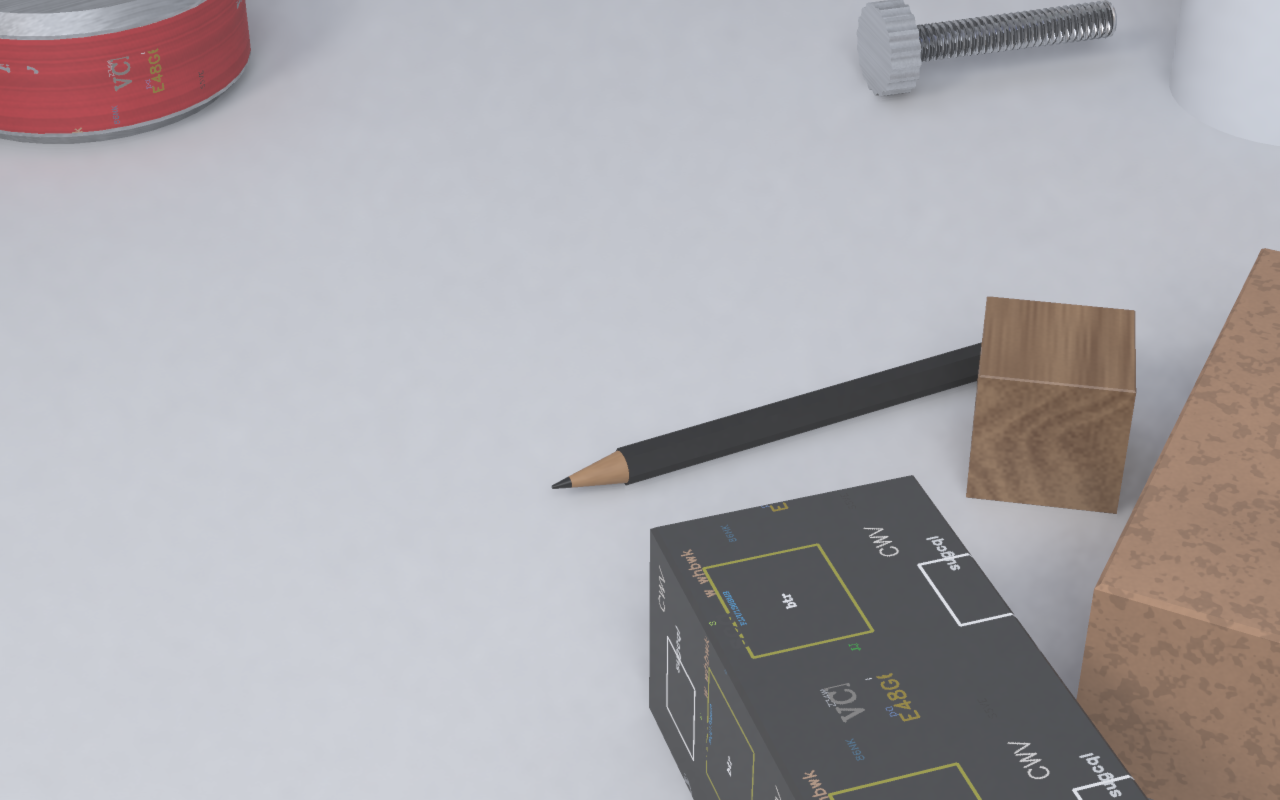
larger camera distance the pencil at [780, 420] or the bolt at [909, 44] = bolt
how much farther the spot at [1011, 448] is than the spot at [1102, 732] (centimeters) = 6
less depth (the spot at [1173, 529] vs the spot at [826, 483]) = spot at [1173, 529]
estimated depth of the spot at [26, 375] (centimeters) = 44
